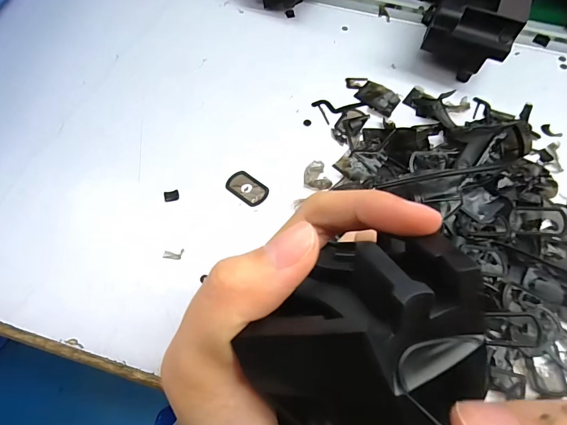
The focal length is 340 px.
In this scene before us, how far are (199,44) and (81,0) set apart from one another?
4.43 inches

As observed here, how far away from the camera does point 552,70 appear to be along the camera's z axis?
278 mm

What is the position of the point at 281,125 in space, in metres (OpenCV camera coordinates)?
(-0.003, -0.058, 0.226)

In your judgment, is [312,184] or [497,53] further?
[497,53]

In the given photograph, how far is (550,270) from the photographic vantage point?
0.187 metres

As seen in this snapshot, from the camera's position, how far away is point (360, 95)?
0.243m

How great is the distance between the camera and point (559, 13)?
1.069 feet

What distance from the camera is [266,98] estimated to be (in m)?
0.237

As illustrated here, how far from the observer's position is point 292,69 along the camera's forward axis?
0.824 feet

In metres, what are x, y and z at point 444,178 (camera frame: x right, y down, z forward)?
(0.087, -0.019, 0.197)

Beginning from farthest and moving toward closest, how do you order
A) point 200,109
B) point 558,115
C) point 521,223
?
1. point 558,115
2. point 200,109
3. point 521,223

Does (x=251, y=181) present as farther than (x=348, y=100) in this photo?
No

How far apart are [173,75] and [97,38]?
0.247 feet

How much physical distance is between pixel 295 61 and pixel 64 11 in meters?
0.189

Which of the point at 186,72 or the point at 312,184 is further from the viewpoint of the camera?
the point at 186,72

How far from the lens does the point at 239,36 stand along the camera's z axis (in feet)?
0.863

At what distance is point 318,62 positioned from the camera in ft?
0.845

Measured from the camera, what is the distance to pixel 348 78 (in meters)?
0.251

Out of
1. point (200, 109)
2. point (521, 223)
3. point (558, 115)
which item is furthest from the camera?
point (558, 115)

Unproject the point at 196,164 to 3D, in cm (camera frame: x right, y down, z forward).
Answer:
(-5.4, -3.0, 20.3)

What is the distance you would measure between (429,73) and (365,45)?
0.171 feet

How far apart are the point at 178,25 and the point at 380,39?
0.160 metres

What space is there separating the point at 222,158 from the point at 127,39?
0.136 meters
